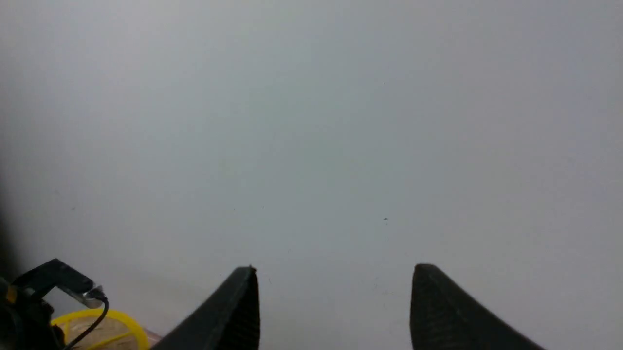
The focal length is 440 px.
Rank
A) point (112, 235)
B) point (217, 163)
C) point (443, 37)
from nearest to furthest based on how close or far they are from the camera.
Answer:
point (443, 37), point (217, 163), point (112, 235)

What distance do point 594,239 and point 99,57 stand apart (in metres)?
0.742

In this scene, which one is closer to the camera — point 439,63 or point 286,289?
point 439,63

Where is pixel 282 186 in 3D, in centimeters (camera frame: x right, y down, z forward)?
(-5.8, 0.5, 65.6)

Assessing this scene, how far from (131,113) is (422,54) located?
0.486 metres

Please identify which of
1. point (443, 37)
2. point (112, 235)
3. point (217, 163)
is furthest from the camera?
point (112, 235)

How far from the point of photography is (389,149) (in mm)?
559

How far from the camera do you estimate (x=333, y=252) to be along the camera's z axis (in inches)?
26.13

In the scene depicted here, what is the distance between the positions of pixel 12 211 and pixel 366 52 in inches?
37.33

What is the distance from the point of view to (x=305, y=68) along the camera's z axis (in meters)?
0.563

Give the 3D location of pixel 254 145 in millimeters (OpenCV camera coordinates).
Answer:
(-98, -55, 649)

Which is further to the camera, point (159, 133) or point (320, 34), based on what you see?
point (159, 133)

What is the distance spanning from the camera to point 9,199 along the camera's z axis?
1014 millimetres

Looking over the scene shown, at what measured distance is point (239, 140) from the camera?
2.150 feet

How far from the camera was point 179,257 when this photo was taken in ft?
2.718

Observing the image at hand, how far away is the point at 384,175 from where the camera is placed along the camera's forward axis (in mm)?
576

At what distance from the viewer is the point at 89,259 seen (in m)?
0.961

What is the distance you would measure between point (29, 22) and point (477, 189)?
0.768 m

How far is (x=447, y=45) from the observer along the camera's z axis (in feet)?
1.579

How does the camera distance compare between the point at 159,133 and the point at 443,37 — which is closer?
the point at 443,37

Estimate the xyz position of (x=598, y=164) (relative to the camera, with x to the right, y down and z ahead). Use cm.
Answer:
(29.0, -2.0, 46.3)

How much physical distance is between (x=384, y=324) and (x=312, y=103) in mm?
356

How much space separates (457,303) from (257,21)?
538mm
